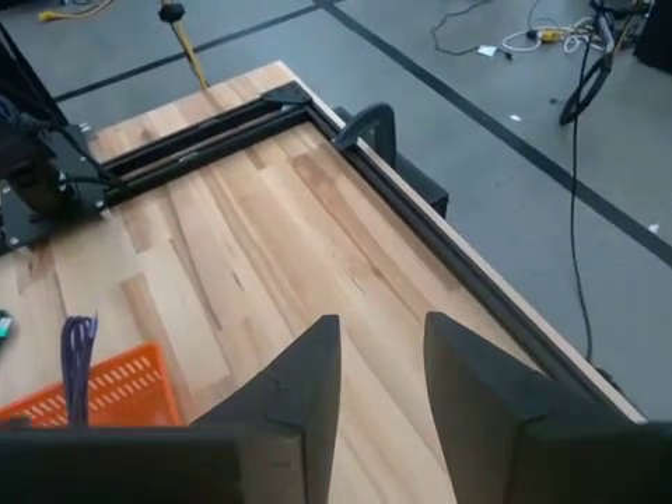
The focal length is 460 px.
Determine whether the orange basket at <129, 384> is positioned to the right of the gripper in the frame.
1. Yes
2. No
2
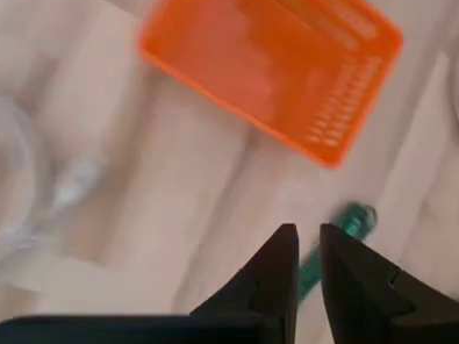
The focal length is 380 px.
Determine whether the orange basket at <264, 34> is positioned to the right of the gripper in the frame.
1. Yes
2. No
2
